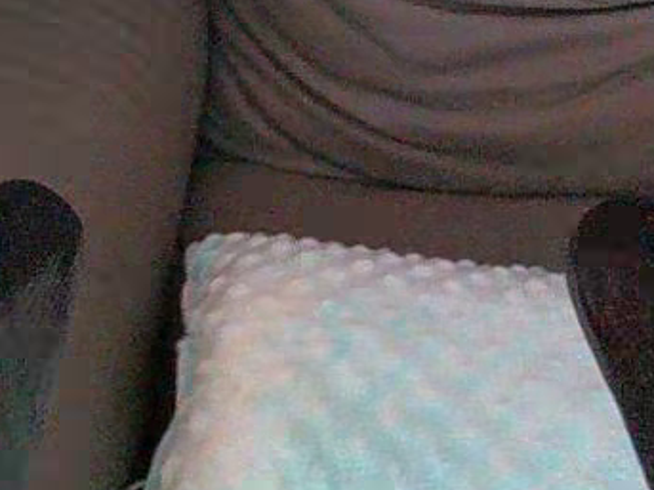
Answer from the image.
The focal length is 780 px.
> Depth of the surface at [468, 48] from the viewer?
19.9 inches
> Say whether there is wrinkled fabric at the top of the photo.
Yes
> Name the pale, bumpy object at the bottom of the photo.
A pillow or cushion
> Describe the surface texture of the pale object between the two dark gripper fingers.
It is covered in rows of small, soft, rounded bumps.
